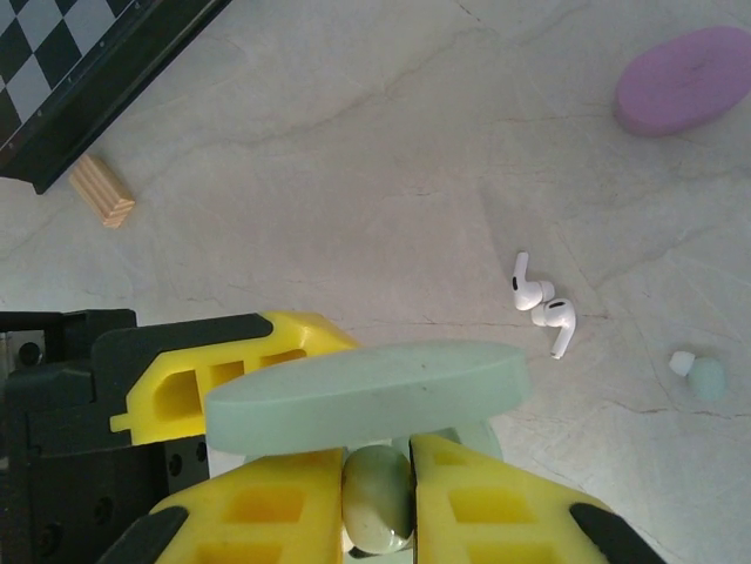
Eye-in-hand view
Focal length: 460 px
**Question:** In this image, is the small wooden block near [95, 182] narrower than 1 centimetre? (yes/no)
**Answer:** No

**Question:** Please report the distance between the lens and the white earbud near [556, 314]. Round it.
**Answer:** 25 centimetres

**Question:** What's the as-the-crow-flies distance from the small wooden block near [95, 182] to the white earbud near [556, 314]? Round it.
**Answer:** 36 centimetres

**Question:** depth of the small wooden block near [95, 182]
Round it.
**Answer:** 37 centimetres

